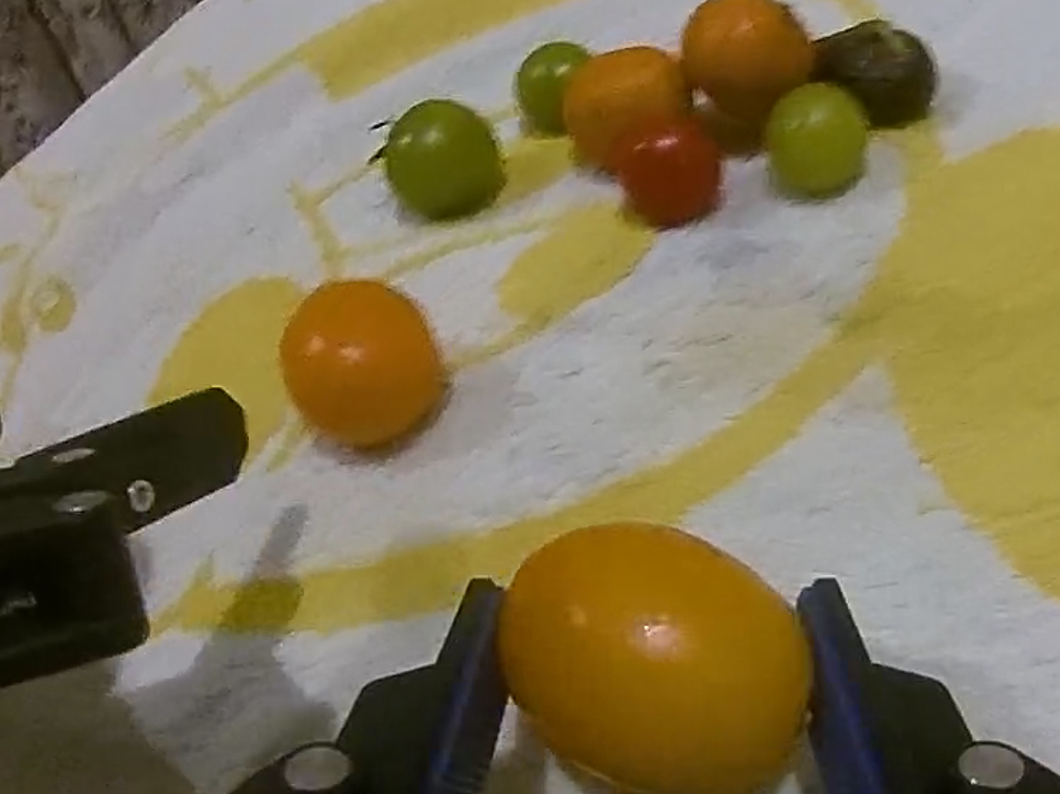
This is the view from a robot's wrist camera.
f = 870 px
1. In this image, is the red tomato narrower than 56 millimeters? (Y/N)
Y
